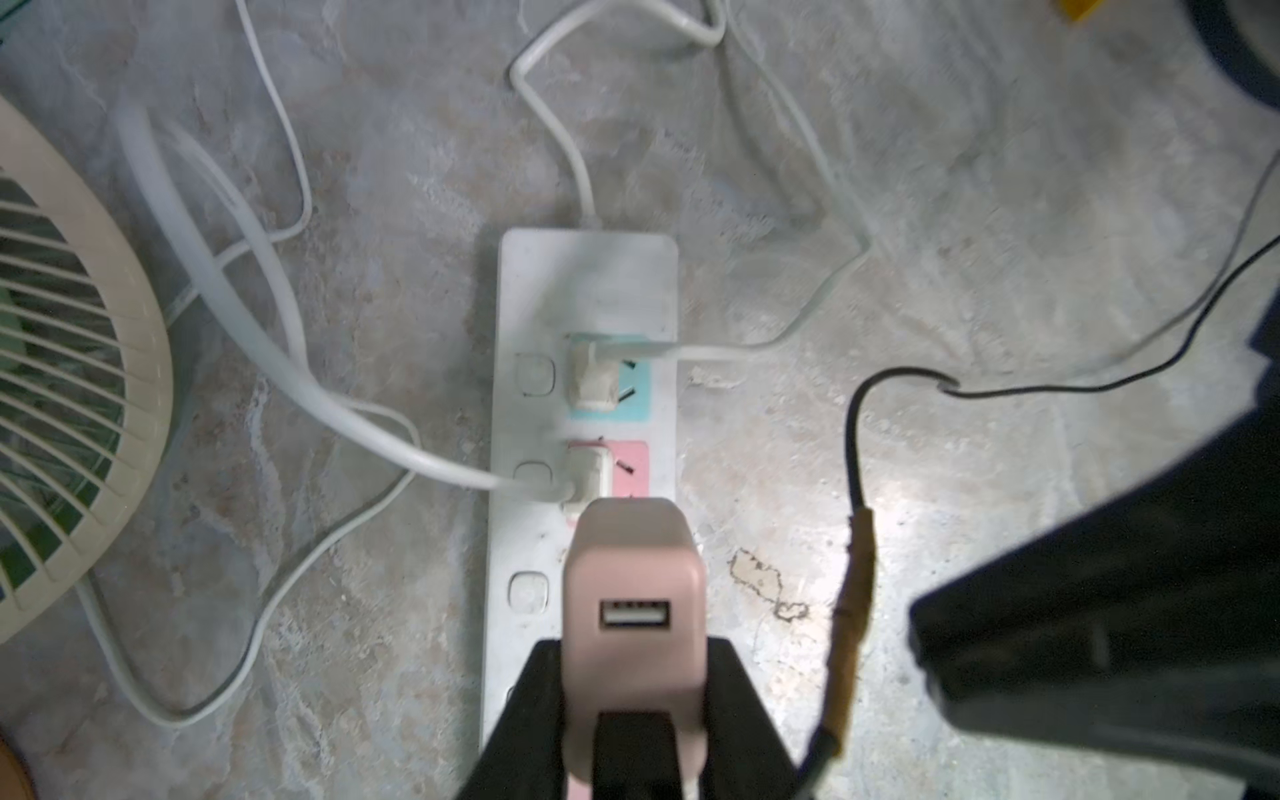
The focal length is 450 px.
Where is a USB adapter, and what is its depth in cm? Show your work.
Position in the image: (633, 609)
Opposite edges: (562, 640), (706, 640)
Size in pixels = 706 - 562 = 144 px
Real size ≈ 2.4 cm
Depth = focal length · real size / size in pixels = 450 · 2.4 / 144 = 7.5 cm
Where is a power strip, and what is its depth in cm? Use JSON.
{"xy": [588, 291], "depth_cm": 19.0}
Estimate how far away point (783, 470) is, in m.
0.219
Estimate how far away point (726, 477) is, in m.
0.218
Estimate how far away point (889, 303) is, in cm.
22.7
